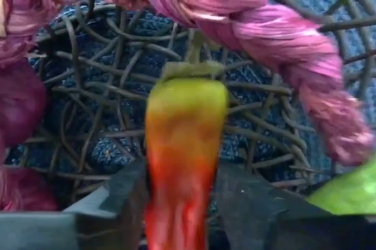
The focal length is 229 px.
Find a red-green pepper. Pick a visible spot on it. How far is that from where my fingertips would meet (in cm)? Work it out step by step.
Where the fingertips would meet: at (184, 168), depth ≈ 11.0 cm
Red-green pepper: at (183, 150), depth ≈ 9.3 cm
Ahead = object depth − fingertip depth = 9.3 − 11.0 = -1.7 cm
Right of the fingertips ≈ -0.2 cm
Down from the fingertips ≈ -1.0 cm
Total distance = √(ahead² + right² + down²) = √((-1.7)² + (-0.2)² + (-1.0)²) = 2.0 cm
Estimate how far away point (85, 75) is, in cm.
14.4
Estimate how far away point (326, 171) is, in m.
0.14
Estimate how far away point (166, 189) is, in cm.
9.6
